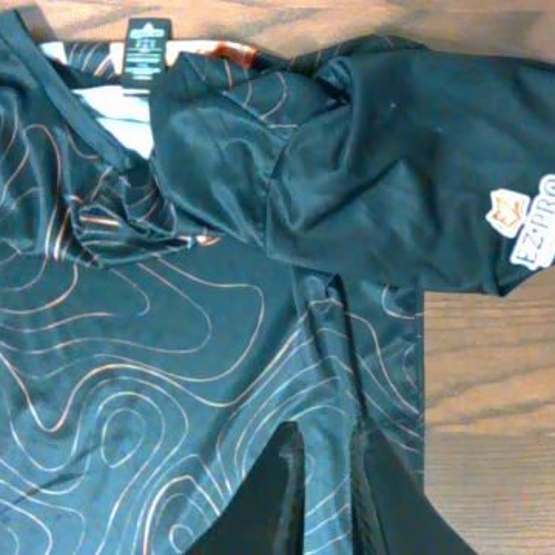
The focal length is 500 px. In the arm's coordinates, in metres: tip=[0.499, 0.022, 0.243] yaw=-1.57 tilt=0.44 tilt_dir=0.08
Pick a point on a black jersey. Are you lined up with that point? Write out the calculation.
Black jersey: at (114, 307)
Spot straight below the gripper: (338, 329)
Gap right in the image: about -0.158 m
Gap up in the image: about 0.014 m
Image right, in the arm's axes = (cos(yaw), sin(yaw)) = (cos(-1.57), sin(-1.57)) = (0.001, -1.000)
Image up, in the arm's axes = (-sin(yaw), cos(yaw)) = (1.000, 0.001)
Move = gap right * image right + gap up * image up = -0.158 * (0.001, -1.000) + 0.014 * (1.000, 0.001) = (0.014, 0.158) m
Target = tip + move = (0.499, 0.022) + (0.014, 0.158) = (0.513, 0.180) m
Distance to move = sqrt(0.014^2 + 0.158^2) = 0.159 m
Lined up (within 0.02 m)? 0.159 >= 0.02, so no
